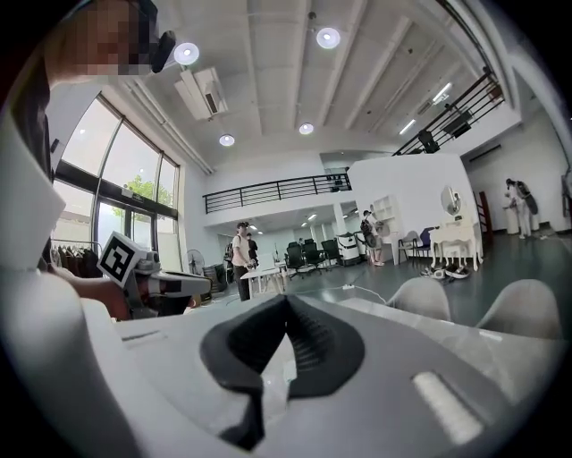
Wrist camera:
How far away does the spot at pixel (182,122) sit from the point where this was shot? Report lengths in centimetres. The depth is 323.9 cm.
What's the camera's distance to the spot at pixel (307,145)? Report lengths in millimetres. It's 5421 mm away.
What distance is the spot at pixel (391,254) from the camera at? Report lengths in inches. Approximately 138.0 in.
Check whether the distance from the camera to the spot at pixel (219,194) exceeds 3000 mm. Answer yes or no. yes
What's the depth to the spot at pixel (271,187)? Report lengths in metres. About 5.152 m.
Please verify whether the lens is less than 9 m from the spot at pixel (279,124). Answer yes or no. yes
